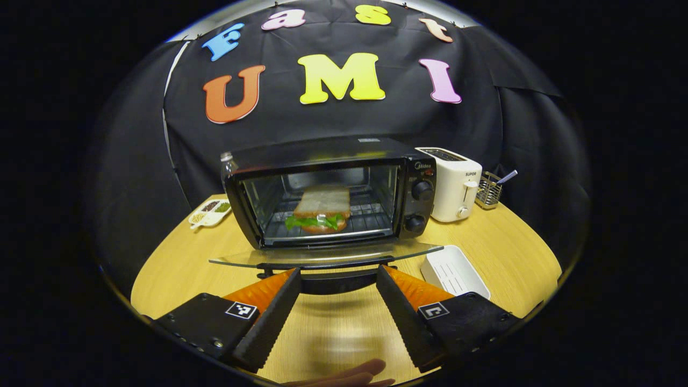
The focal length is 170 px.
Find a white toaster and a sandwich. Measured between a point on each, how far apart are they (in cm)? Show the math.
White toaster: at (459, 171), depth ~ 27.6 cm
Sandwich: at (321, 215), depth ~ 29.5 cm
Difference across the image ~ 28.4 cm
Depth difference = 29.5 - 27.6 = 1.9 cm
Straight-line distance = sqrt(difference across the image**2 + depth difference**2) = sqrt(28.4**2 + 1.9**2) = 28.5 cm
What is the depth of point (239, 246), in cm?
31.9
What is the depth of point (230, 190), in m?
0.224
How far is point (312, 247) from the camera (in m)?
0.291
